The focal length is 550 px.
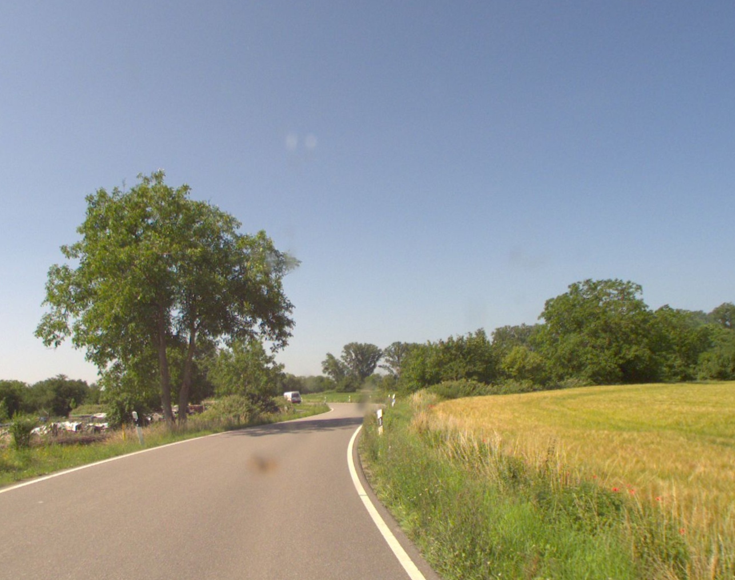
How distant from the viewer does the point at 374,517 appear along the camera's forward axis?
6623 millimetres

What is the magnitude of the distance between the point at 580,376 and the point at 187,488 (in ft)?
223

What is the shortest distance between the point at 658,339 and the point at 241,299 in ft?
201

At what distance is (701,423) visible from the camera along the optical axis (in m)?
24.4

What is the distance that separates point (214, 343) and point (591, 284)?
62.0 meters

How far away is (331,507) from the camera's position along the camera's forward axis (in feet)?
23.6

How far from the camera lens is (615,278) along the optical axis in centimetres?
7547

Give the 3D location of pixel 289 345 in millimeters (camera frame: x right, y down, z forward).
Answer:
(-4417, 2887, 29982)

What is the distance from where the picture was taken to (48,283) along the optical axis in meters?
23.2

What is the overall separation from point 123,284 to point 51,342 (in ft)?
18.3

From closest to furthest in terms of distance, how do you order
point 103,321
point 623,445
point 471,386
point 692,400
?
1. point 623,445
2. point 103,321
3. point 692,400
4. point 471,386

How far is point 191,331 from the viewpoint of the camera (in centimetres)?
2662

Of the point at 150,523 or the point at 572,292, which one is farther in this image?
the point at 572,292

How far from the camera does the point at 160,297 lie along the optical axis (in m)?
24.0

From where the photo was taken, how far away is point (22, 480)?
27.1 ft

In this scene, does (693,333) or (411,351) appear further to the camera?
(693,333)

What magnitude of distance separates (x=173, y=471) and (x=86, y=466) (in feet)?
7.28

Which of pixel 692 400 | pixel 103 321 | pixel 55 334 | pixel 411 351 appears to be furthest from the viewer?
pixel 411 351

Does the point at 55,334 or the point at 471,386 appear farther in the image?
the point at 471,386

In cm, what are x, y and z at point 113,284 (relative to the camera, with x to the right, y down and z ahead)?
(-1056, -38, 2176)

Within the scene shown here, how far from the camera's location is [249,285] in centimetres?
2525

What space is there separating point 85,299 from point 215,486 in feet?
69.3

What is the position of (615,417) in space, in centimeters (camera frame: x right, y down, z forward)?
(1159, 623, 2920)
